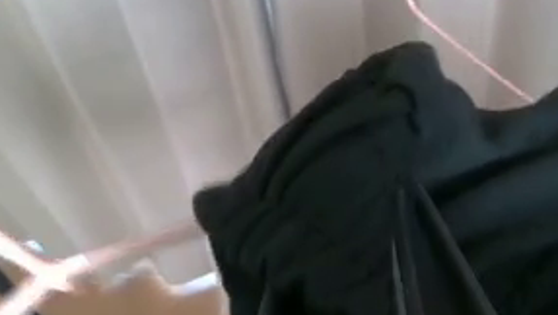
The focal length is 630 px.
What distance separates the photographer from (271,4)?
0.842 metres

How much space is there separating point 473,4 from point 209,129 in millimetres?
460

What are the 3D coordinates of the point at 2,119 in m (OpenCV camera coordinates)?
(-0.472, -0.063, 1.104)

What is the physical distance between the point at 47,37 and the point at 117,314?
2.518 feet

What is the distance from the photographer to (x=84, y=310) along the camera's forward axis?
1.514 meters

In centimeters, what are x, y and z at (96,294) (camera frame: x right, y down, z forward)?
(-44.8, 33.9, 153.7)

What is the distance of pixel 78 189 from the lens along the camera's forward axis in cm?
121.8

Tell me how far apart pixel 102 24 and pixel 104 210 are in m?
0.463

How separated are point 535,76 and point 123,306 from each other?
1080 mm

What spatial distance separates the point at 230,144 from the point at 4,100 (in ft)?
1.251

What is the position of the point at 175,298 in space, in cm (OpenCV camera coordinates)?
(-24.6, 34.0, 149.1)

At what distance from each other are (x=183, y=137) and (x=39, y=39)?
0.263m

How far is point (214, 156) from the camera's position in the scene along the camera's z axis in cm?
108.7

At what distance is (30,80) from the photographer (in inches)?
40.64

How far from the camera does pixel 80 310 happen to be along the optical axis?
1.516 meters

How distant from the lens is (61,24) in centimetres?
93.5

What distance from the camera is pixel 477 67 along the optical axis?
2.851 feet

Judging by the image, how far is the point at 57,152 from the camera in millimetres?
1145
